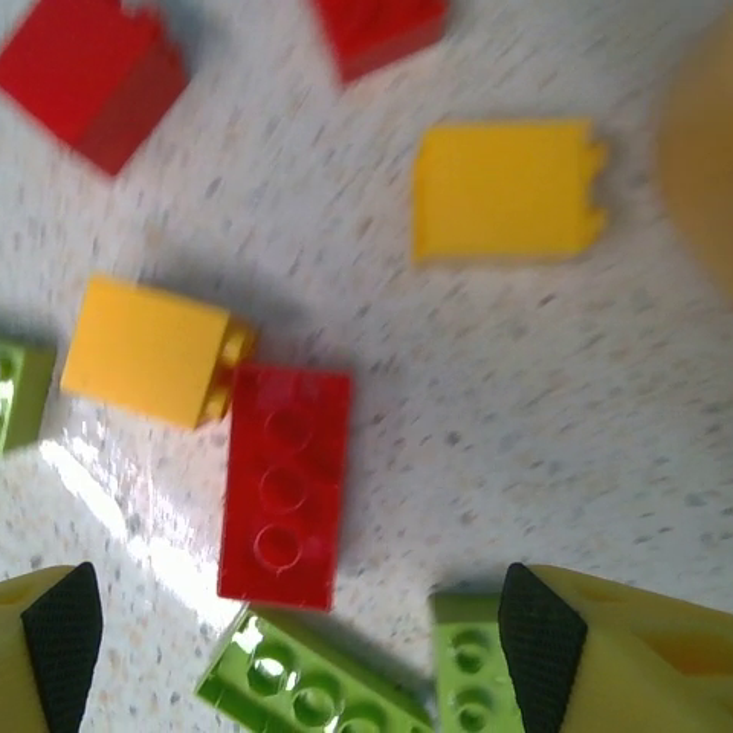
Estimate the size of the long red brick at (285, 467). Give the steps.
Real size ≈ 6.4 cm
Endpoints: (273, 604), (294, 367)
Size in the image = sqrt((294 - 273)^2 + (604 - 367)^2) = 238 px
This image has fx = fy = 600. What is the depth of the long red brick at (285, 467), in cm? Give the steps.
Distance from the camera = focal length * real size / size in the image = 600 * 6.4 / 238 = 16.1 cm
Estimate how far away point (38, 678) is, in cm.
7.3
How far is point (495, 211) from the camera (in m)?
0.143
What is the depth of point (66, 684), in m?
0.081
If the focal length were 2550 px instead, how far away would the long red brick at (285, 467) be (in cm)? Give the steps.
Distance from the camera = focal length * real size / size in the image = 2550 * 6.4 / 238 = 68.6 cm
